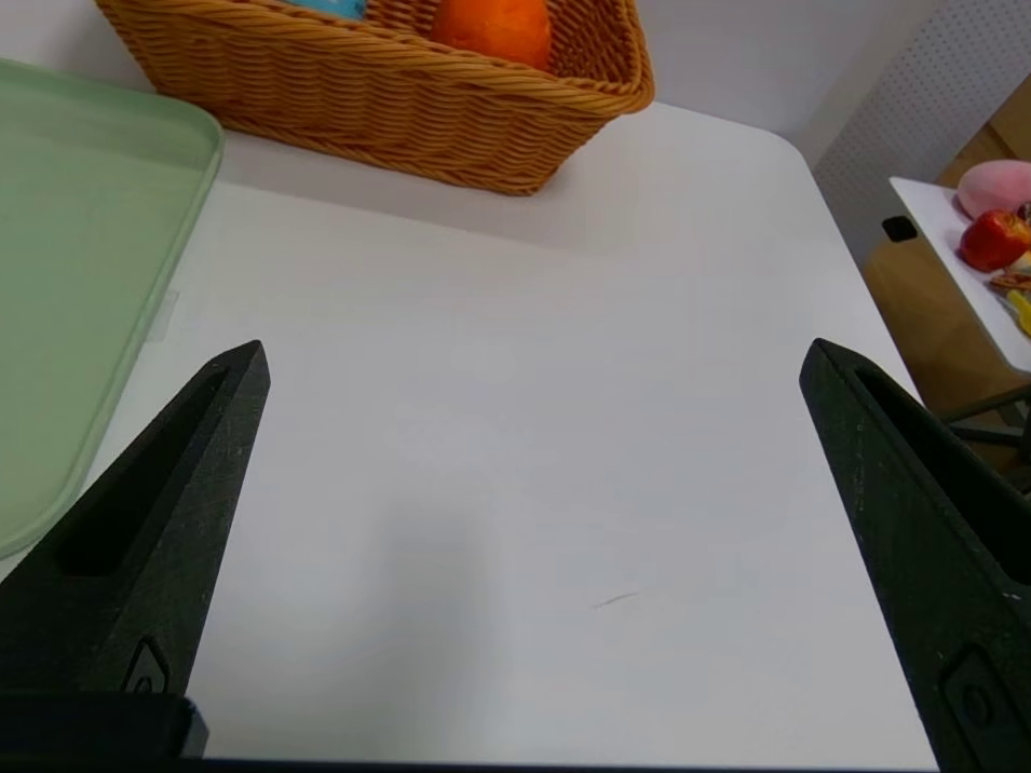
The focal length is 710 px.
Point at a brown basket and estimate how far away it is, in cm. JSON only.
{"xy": [343, 87], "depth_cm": 35.6}
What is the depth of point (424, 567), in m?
0.261
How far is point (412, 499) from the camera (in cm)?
27.8
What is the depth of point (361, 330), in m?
0.328
